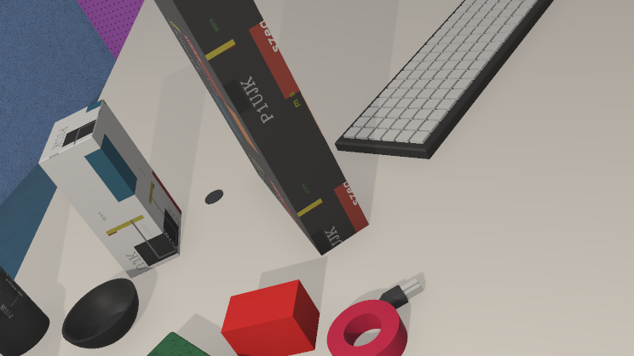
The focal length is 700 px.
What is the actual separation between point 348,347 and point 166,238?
0.991 feet

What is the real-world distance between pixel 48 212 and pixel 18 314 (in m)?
0.30

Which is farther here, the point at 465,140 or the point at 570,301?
the point at 465,140

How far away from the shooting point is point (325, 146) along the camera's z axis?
0.63 m

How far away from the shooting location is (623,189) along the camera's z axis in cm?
57.2

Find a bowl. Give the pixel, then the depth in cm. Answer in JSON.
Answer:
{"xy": [102, 315], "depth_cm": 73.8}

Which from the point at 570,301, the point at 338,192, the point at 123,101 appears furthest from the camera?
the point at 123,101

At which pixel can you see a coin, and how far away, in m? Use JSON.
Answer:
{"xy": [214, 197], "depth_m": 0.847}

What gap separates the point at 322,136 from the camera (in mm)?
622

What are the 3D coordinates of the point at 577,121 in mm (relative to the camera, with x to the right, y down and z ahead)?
(249, -54, 667)

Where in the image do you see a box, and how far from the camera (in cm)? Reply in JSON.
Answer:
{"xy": [113, 188], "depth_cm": 72.5}

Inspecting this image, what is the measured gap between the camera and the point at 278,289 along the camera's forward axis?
59.0 centimetres

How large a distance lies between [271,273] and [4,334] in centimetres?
30.0

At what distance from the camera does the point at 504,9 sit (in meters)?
0.88

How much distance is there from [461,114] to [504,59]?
4.10 inches

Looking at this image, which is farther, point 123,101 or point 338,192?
point 123,101

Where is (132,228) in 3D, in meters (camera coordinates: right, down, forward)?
(-0.198, 0.054, 0.753)

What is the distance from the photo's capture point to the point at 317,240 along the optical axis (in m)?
0.66

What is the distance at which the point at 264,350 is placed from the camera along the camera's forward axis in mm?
586

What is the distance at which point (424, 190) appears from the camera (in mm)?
684

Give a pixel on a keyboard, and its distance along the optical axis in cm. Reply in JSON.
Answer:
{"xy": [451, 70], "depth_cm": 81.3}
